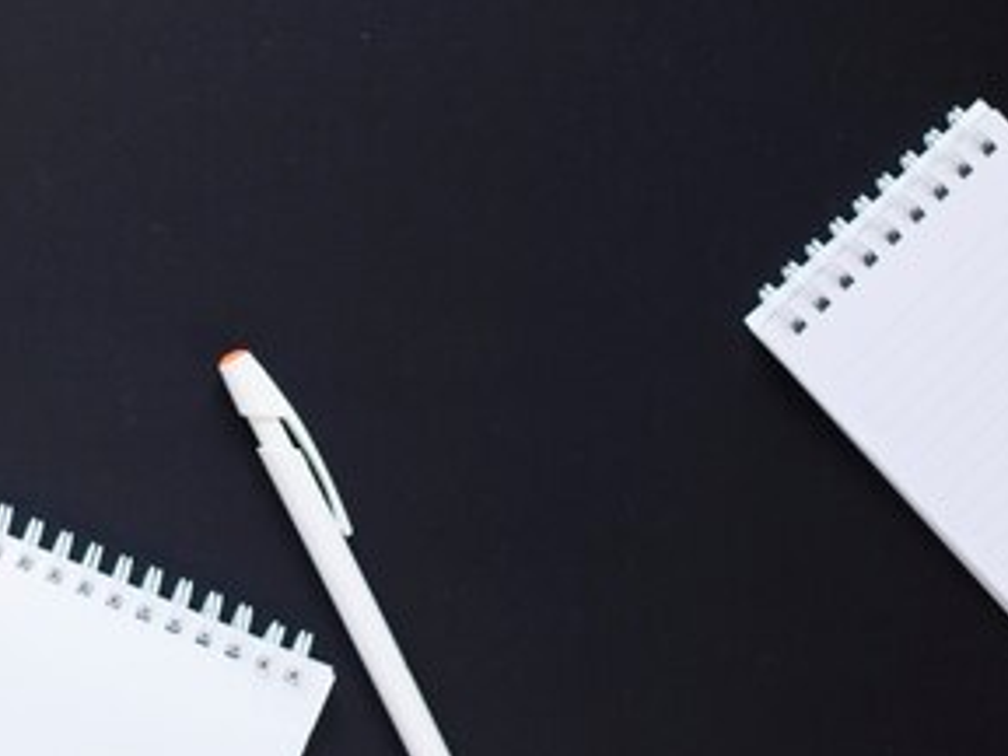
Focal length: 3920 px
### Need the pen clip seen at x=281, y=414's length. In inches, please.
It comes to about 2.2 inches.

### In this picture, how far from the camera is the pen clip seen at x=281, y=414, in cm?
Looks like 99.2 centimetres.

